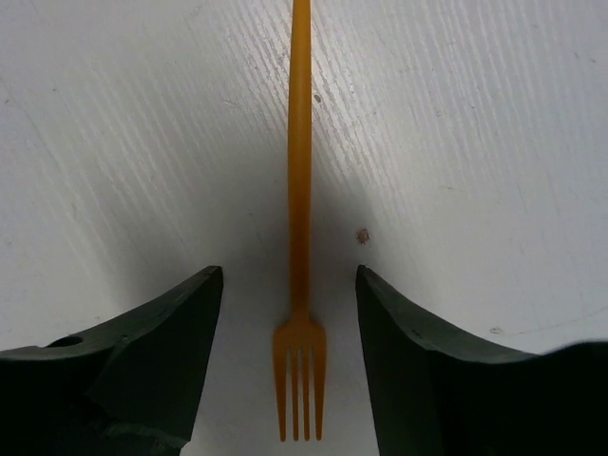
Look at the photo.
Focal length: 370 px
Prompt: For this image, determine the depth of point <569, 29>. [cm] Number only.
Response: 13.3

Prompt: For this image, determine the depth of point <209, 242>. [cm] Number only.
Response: 14.7

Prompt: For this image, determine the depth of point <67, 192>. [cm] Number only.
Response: 14.1

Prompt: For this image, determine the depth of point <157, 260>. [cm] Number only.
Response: 14.8

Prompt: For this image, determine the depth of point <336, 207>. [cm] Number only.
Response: 14.5

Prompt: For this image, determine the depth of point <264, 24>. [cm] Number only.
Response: 13.0

